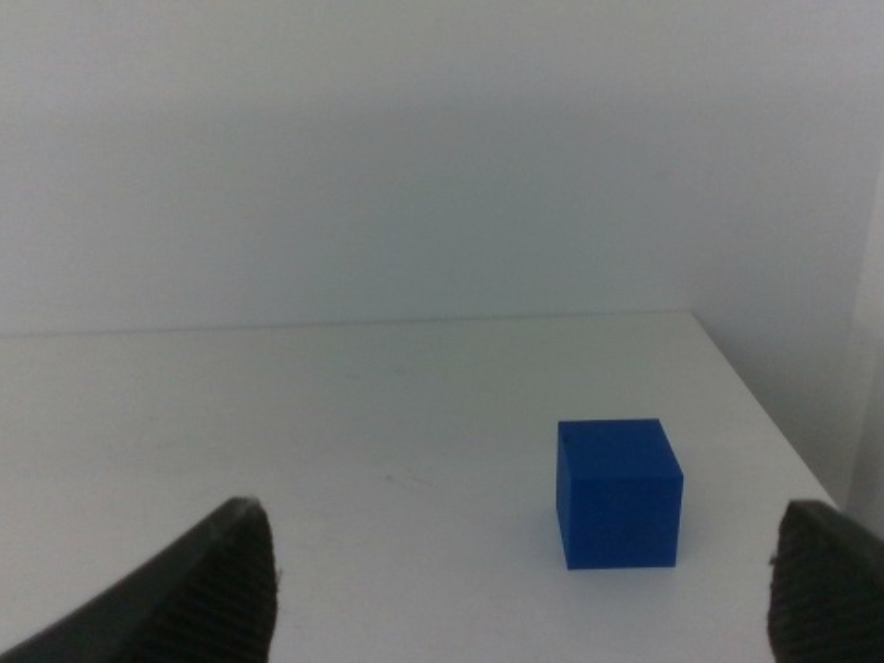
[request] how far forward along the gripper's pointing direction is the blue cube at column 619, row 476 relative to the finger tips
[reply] It's 219 mm.
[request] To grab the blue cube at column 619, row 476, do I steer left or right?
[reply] I'd say right.
